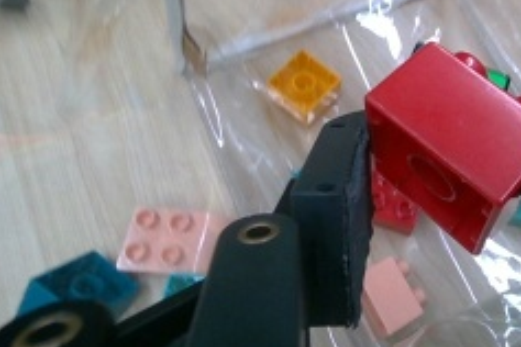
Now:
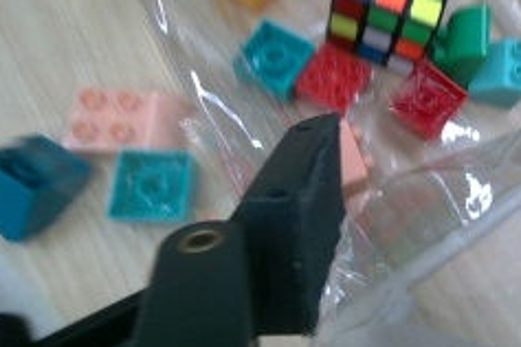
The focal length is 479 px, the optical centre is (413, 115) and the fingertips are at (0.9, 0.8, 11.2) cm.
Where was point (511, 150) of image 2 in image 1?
out of view
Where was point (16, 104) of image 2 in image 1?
[77, 218]
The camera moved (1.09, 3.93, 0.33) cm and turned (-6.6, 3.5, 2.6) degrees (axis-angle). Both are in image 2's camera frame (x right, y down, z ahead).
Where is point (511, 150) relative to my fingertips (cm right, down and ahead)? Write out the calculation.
In image 1: out of view, so can't triangulate
Depth ~ 28.3 cm
Right of the camera = (x - centre x) * depth / focal length = (511 - 413) * 28.3 / 479 = 5.8 cm
Down from the camera = (y - centre y) * depth / focal length = (150 - 115) * 28.3 / 479 = 2.1 cm
From the fingertips = (right, down, depth) - fingertips = (5.8, 2.1, 28.3) - (0.9, 0.8, 11.2) = (4.9, 1.3, 17.1) cm
Would closing now pinch that exact spot? no
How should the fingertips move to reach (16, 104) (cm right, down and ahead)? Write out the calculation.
In image 1: (77, 218)
Lens distortion: small
With the camera's turn undone = (77, 218) rotated by (6.6, -3.5, -2.6) degrees = (43, 181)
Parallax in y = 181 - 104 = 77 px
Pixels from centre = 181 - 115 = 66 px
Depth = (focal length * move down - pixels from centre * move ahead) / parallax = (479 * 3.93 - 66 * 0.33) / 77 = (1882.47 - 21.78) / 77 = 1860.69 / 77 = 24.2 cm
Right of the camera ~ -20.3 cm
Down from the camera ~ -0.6 cm
From the fingertips = (right, down, depth) - fingertips = (-20.3, -0.6, 24.2) - (0.9, 0.8, 11.2) = (-21.2, -1.4, 13.0) cm
Would closing now pinch that exact spot? no
